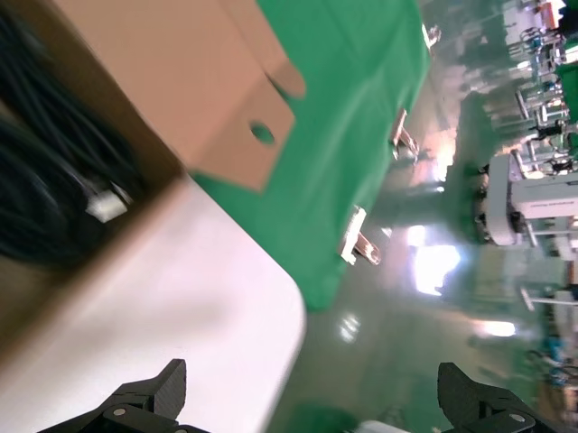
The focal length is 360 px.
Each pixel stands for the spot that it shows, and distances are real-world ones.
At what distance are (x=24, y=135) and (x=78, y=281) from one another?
0.272ft

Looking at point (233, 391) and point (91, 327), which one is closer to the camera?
point (91, 327)

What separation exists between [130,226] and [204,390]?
0.15 m

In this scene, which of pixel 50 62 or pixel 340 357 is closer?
pixel 50 62

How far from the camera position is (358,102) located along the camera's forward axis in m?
0.48

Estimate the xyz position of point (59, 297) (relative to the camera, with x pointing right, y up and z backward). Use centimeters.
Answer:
(-13.5, -4.6, -20.3)

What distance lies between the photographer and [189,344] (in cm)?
26.7

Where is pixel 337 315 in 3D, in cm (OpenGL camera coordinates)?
(5.6, -11.8, -43.1)

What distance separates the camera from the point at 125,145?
21.3 centimetres

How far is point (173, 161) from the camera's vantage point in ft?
0.71

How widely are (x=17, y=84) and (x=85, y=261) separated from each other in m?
0.10

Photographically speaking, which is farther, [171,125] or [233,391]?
[233,391]

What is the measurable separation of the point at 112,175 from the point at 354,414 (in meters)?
0.40

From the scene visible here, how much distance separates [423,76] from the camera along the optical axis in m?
0.64

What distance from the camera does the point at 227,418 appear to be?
0.942 feet

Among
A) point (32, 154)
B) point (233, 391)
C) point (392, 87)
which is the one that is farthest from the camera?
point (392, 87)

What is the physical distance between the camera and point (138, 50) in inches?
8.42

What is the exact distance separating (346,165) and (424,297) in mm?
373

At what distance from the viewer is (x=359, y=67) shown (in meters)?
0.49

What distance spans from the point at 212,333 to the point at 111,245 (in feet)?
0.40

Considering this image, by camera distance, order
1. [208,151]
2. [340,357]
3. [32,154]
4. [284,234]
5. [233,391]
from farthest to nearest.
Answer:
[340,357] → [284,234] → [233,391] → [208,151] → [32,154]

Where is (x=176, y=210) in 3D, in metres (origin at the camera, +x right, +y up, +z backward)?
(-0.087, 0.006, -0.269)

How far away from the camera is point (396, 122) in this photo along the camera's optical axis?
1.825 ft
